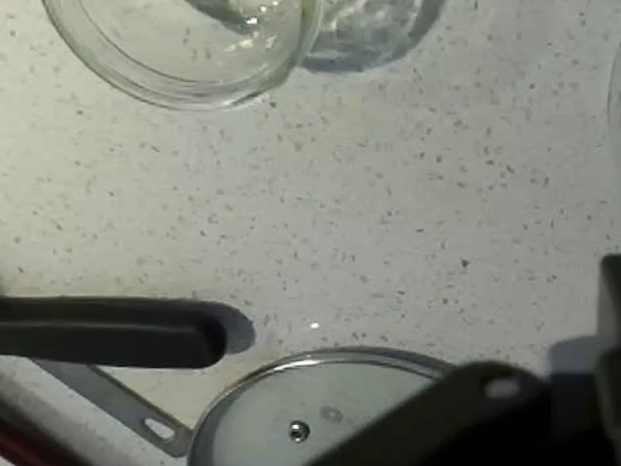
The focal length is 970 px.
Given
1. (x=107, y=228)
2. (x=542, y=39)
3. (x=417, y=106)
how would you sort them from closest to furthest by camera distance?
1. (x=542, y=39)
2. (x=417, y=106)
3. (x=107, y=228)

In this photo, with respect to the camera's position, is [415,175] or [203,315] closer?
[415,175]

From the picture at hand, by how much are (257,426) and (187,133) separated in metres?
0.159

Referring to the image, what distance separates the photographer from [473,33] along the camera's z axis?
0.355 m

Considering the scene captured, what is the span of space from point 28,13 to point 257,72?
92mm

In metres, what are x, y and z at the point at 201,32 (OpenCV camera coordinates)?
(-0.039, -0.074, 0.370)

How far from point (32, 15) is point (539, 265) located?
22.3 centimetres

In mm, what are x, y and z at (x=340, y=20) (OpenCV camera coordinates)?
(12, -79, 363)

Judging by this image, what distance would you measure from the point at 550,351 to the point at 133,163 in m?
0.199

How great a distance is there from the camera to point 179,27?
1.222 ft

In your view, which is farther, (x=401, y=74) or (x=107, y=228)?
(x=107, y=228)

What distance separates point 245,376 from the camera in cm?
46.2

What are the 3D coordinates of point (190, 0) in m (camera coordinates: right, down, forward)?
(-0.043, -0.085, 0.368)

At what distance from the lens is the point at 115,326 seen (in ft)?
1.456

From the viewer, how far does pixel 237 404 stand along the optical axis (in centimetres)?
48.0

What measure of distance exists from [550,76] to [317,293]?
0.480 ft

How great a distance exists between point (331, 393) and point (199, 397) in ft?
0.221

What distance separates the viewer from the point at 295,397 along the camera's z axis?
0.471 m

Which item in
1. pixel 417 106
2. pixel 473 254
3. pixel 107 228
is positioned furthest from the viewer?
pixel 107 228

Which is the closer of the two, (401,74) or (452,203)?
(401,74)

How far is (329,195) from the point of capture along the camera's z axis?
40.8cm

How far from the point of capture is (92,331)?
447 millimetres

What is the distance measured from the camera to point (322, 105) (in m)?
0.385
